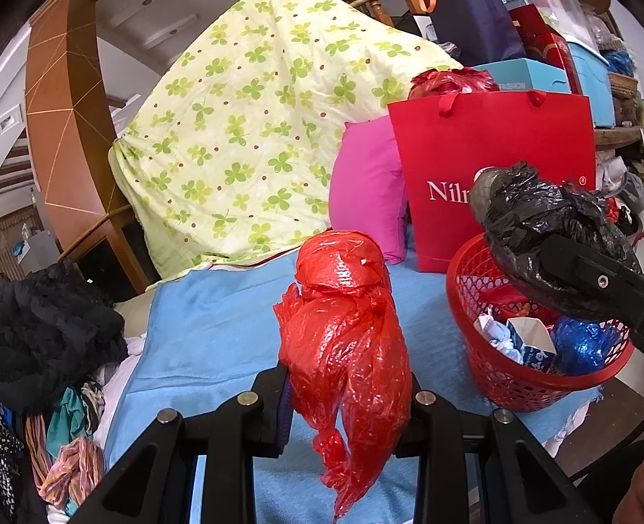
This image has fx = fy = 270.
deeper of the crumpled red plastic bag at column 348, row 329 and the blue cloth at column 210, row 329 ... blue cloth
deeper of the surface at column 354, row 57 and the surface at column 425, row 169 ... surface at column 354, row 57
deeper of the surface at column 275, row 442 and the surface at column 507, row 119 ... surface at column 507, row 119
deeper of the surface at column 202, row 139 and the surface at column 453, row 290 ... surface at column 202, row 139
